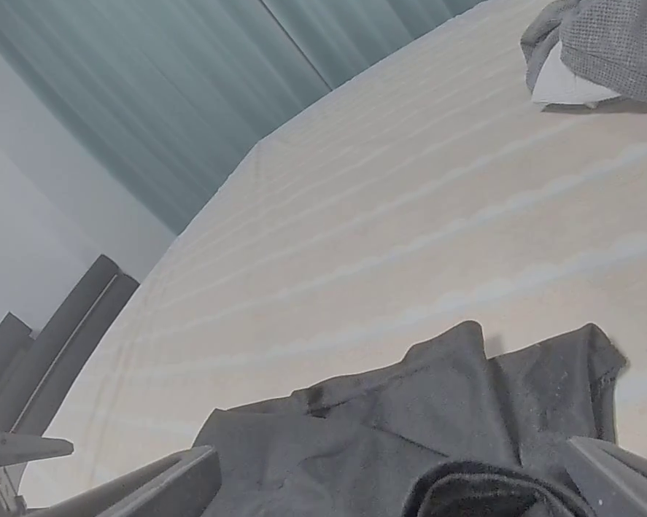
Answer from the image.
> From where the camera is, is the point at <101, 26> the more distant one compared to the point at <79, 130>? Answer in JSON.
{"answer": false}
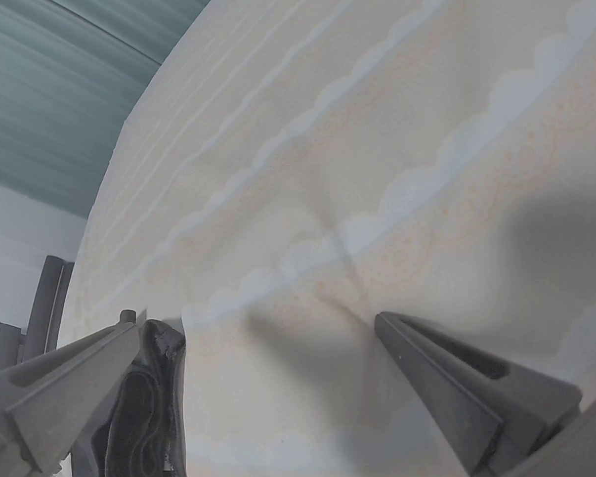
> From where the camera is, is the point at <268, 86> the more distant one compared to the point at <48, 167>? Answer in JSON.
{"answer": false}
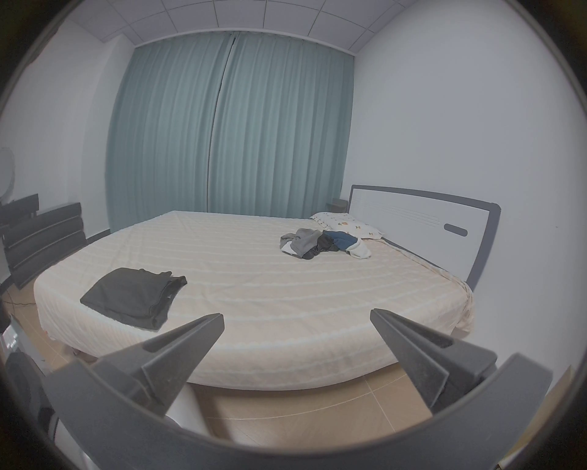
> From where the camera is, is the point at <170, 207> the more distant one compared to the point at <287, 359>? Answer in JSON.
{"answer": true}
